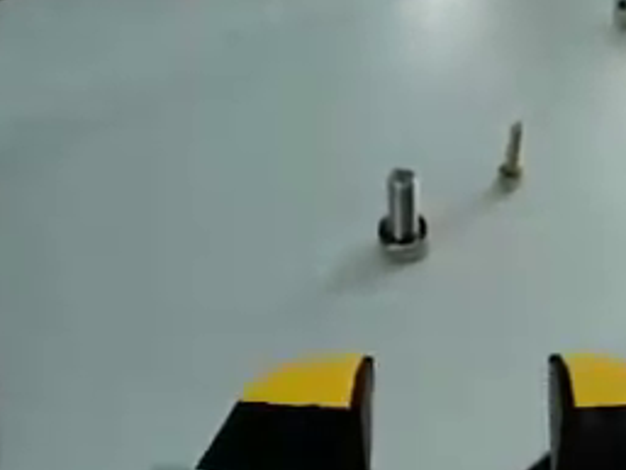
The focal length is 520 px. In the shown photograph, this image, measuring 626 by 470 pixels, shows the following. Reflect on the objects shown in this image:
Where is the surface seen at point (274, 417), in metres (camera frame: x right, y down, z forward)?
(-0.009, 0.034, 0.092)

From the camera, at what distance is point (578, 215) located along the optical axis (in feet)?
1.209

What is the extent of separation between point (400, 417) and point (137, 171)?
12.72 inches

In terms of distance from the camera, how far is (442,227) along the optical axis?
1.252 feet

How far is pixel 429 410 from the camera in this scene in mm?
288

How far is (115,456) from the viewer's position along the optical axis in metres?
0.289

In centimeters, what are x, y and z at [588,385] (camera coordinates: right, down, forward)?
(5.0, 3.1, 8.6)

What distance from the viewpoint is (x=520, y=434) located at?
0.874ft

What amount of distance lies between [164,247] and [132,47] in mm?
386

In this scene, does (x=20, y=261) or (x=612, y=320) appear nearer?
(x=612, y=320)

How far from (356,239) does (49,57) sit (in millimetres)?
579

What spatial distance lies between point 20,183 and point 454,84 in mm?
475

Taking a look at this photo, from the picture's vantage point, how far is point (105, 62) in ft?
2.097

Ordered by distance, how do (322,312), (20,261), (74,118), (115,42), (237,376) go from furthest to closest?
(115,42) > (74,118) > (20,261) > (322,312) > (237,376)

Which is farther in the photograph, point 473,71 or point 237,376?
point 473,71

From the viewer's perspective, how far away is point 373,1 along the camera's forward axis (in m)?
0.685

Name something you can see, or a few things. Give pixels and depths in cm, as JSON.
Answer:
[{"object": "slimmer stud", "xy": [510, 152], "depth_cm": 39.6}, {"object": "thicker stud", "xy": [403, 210], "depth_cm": 33.7}, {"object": "white desk", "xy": [176, 120], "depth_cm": 51.9}]

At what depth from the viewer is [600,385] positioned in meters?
0.085
